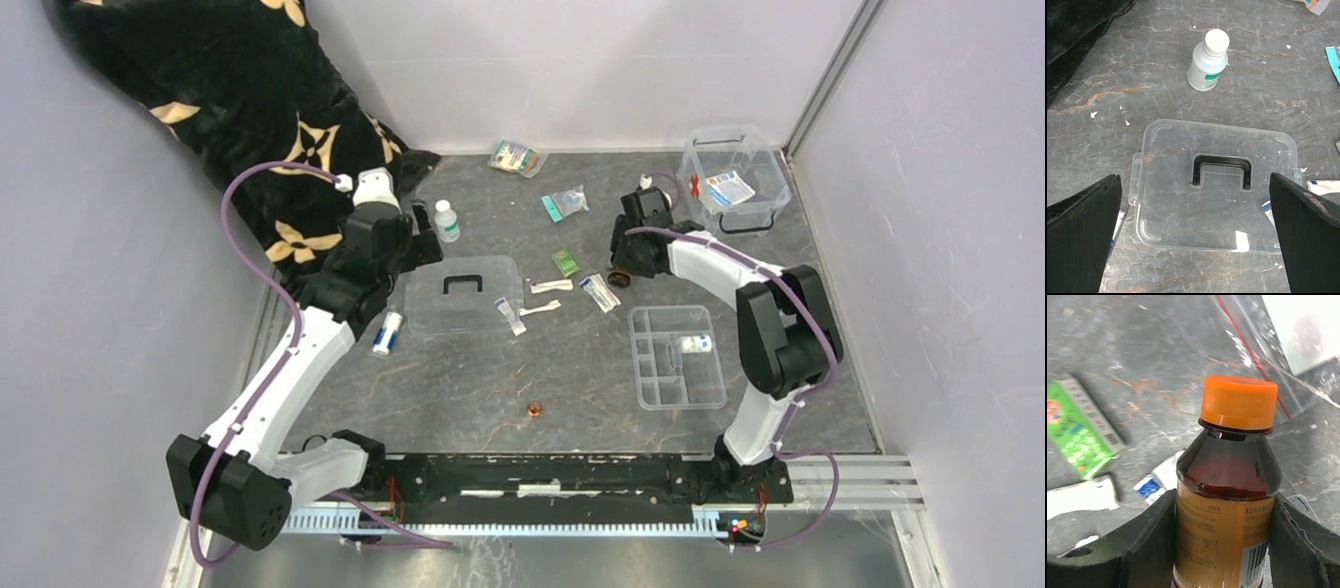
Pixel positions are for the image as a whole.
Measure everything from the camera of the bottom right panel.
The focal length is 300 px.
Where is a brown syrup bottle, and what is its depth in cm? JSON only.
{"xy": [1227, 524], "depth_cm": 11.2}
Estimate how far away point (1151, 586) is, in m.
0.089
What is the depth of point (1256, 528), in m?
0.116
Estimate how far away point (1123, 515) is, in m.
0.223
